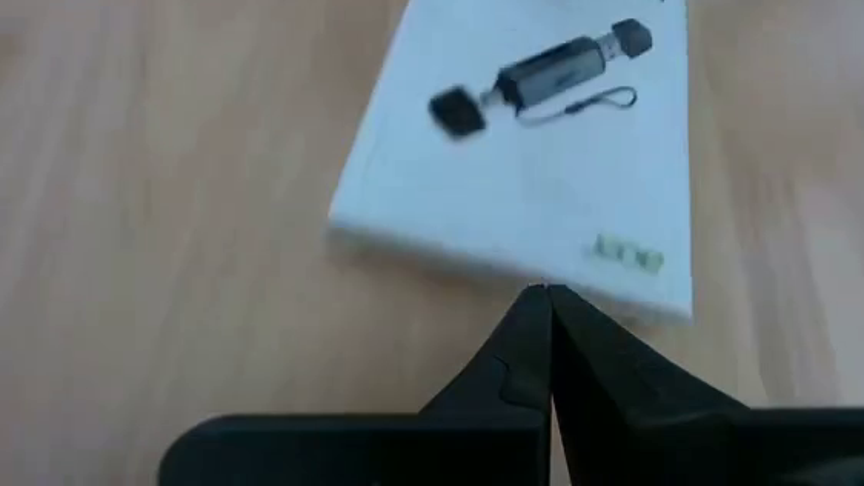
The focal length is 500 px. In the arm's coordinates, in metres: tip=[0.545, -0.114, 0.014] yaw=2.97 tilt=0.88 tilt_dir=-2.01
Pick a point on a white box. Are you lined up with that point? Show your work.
White box: at (551, 202)
Spot straight below the gripper: (523, 316)
Gap right in the picture ≈ 0.002 m
Gap up in the picture ≈ 0.024 m
Picture right, in the arm's axes = (cos(yaw), sin(yaw)) = (cos(2.97), sin(2.97)) = (-0.985, 0.171)
Picture up, in the arm's axes = (-sin(yaw), cos(yaw)) = (-0.171, -0.985)
Move = gap right * picture right + gap up * picture up = 0.002 * (-0.985, 0.171) + 0.024 * (-0.171, -0.985) = (-0.006, -0.023) m
Goal = tip + move = (0.545, -0.114) + (-0.006, -0.023) = (0.539, -0.137) m
Distance to move = sqrt((-0.006)^2 + (-0.023)^2) = 0.024 m
Lined up (within 0.02 m)? 0.024 >= 0.02, so no
